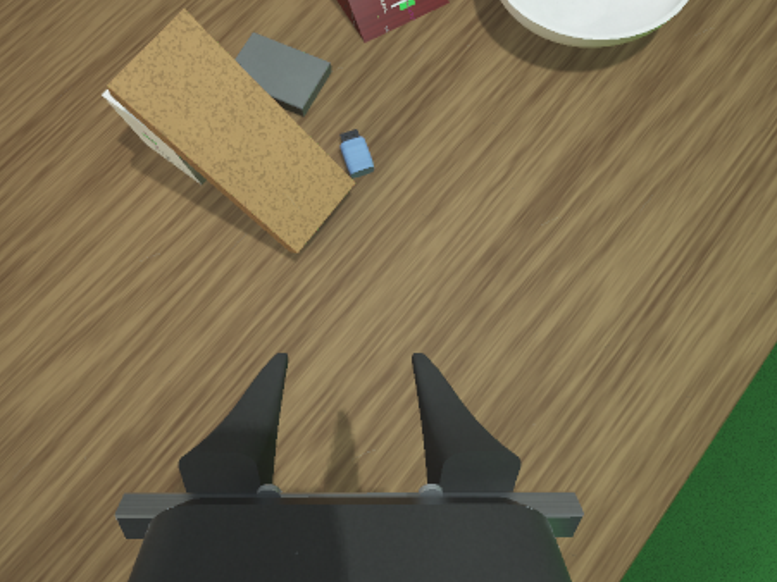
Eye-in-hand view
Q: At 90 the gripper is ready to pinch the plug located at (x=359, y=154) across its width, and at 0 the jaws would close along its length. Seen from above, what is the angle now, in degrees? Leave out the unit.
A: 73
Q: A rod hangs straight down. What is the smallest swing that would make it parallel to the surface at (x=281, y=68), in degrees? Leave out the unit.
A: 90
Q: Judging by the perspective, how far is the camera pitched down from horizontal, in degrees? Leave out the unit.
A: 76
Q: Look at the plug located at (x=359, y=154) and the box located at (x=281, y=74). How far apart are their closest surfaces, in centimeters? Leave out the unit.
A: 3.5
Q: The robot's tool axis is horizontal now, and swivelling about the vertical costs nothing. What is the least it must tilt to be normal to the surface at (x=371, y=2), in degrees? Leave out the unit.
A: 53
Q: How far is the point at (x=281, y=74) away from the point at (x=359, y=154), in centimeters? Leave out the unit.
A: 9.4
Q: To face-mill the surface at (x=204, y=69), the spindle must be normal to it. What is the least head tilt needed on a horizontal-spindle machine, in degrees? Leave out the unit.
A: 56
